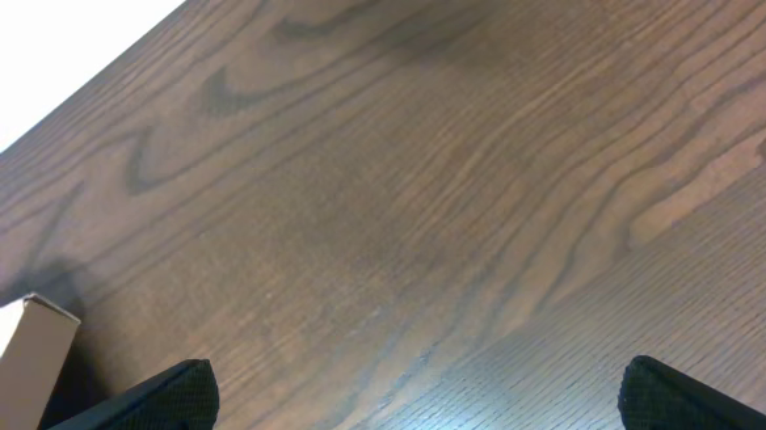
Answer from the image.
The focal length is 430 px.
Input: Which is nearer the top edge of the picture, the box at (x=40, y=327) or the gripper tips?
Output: the box at (x=40, y=327)
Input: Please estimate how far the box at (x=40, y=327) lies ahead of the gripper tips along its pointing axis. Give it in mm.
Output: about 175 mm
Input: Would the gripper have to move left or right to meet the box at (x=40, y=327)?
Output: left
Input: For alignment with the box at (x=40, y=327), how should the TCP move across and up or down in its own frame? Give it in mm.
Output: left 273 mm, down 116 mm
